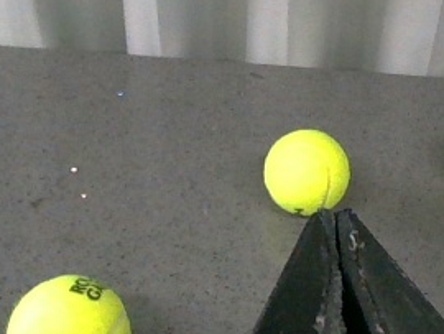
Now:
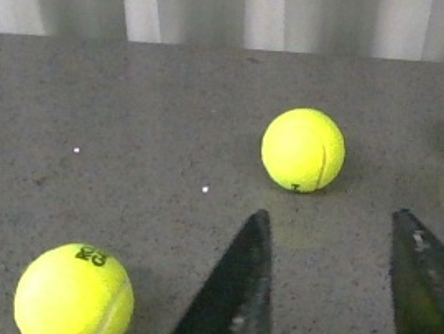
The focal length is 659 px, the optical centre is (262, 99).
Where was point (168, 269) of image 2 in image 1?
[167, 297]
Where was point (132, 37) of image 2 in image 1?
[132, 50]
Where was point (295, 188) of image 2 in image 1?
[298, 212]
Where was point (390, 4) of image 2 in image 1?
[396, 18]
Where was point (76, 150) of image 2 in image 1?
[73, 170]
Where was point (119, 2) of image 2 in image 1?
[119, 14]
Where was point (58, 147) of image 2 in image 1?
[55, 166]
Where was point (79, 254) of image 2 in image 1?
[74, 287]
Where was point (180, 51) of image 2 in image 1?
[180, 66]
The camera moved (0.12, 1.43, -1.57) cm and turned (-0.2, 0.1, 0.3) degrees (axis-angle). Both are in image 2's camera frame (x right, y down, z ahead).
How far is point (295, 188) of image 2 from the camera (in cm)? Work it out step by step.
In image 1: (298, 212)
Lens distortion: small
With the camera's turn undone = (298, 212) rotated by (0.2, -0.1, -0.3) degrees = (297, 209)
Parallax in y = 209 - 188 = 21 px
Pixels from centre = 209 - 99 = 110 px
Depth = (focal length × move down - pixels from centre × move ahead) / parallax = (659 × 1.43 - 110 × (-1.57)) / 21 = (942.37 - (-172.7)) / 21 = 1115.07 / 21 = 53.1 cm
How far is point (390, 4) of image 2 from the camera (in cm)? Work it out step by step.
In image 1: (396, 18)
Lens distortion: small
With the camera's turn undone = (396, 18) rotated by (0.2, -0.1, -0.3) degrees = (394, 15)
Parallax in y = 15 - 4 = 11 px
Pixels from centre = 15 - 99 = -84 px
Depth = (focal length × move down - pixels from centre × move ahead) / parallax = (659 × 1.43 - (-84) × (-1.57)) / 11 = (942.37 - 131.88) / 11 = 810.49 / 11 = 73.7 cm
